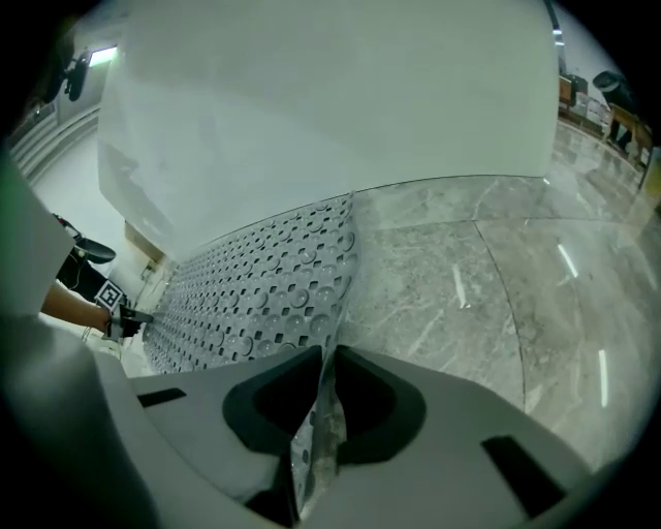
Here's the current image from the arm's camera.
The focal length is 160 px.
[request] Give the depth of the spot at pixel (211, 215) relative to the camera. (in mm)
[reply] 353 mm
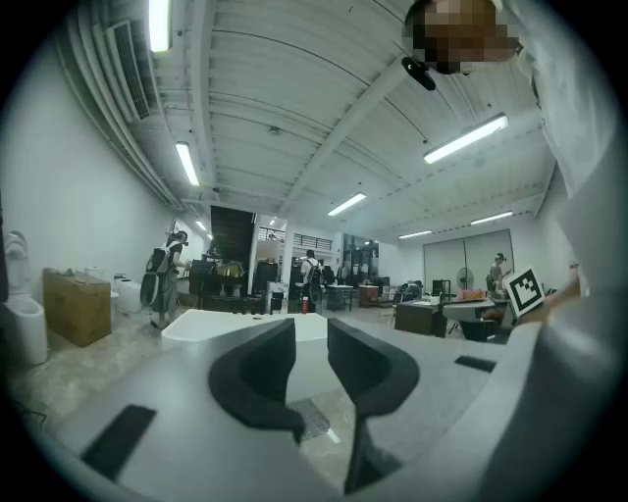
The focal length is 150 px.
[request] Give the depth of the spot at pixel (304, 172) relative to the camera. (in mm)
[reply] 2418 mm
